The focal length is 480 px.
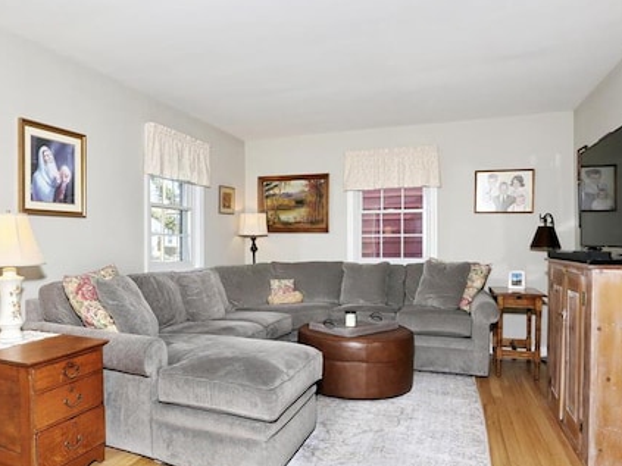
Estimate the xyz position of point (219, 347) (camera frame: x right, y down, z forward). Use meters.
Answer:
(-0.53, 0.67, 2.73)

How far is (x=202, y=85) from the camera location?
3.94 metres

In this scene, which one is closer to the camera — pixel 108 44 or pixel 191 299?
pixel 108 44

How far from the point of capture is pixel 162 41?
3034 millimetres

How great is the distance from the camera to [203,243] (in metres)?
5.07

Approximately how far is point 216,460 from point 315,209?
12.8ft

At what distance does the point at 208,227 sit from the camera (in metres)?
5.18

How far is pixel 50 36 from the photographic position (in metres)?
2.87

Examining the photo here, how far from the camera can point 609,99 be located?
4.04 meters

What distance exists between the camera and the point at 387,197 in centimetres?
576

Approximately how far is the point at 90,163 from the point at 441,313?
10.7ft

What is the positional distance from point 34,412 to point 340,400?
2.15 metres

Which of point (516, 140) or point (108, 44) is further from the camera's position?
point (516, 140)

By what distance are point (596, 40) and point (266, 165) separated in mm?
3683

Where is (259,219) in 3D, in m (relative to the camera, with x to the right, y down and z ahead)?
(-0.63, -0.15, 5.70)

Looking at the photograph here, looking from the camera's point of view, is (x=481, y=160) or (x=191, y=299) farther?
(x=481, y=160)

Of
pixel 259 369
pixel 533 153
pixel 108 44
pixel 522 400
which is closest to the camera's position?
pixel 259 369

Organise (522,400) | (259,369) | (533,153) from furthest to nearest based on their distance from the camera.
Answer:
(533,153)
(522,400)
(259,369)

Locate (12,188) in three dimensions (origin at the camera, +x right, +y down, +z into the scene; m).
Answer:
(-1.87, -0.28, 2.82)

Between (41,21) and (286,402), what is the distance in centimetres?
254

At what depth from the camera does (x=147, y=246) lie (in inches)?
163

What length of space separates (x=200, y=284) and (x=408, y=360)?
6.16 ft

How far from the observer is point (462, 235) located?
17.9 feet
